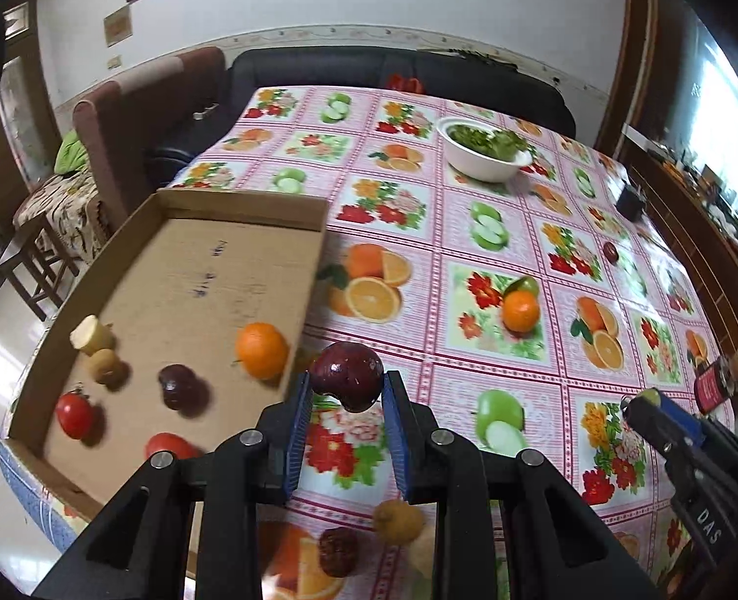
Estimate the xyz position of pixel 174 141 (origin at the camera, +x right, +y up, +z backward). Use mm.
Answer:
(-844, 709, -1003)

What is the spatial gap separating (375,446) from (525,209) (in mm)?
350

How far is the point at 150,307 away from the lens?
20.8 centimetres

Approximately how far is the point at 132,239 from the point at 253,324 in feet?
0.640

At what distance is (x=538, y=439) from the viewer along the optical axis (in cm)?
17.9

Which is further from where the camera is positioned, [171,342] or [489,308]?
[489,308]

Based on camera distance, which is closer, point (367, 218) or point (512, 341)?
point (512, 341)

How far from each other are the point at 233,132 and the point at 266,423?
52.9 cm

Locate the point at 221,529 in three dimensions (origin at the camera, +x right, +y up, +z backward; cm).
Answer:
(-2.8, -4.6, -4.2)

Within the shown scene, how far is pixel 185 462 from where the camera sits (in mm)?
66

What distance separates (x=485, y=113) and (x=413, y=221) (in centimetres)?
37.5

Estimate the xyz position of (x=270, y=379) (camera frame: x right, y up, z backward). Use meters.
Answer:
(-0.061, -0.049, -0.177)

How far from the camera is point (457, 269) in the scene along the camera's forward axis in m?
0.279

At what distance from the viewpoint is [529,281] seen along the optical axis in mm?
253

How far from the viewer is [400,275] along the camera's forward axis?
0.266m

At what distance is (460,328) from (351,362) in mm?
146

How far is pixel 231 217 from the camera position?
284mm

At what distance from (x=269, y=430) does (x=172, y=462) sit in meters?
0.032

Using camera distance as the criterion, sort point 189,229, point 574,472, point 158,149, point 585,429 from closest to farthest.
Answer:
point 574,472 → point 585,429 → point 189,229 → point 158,149

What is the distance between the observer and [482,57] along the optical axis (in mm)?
1130

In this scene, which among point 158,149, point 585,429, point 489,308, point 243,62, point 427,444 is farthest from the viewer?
point 243,62

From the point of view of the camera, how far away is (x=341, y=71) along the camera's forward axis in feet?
3.764

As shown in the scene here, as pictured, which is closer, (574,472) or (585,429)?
(574,472)
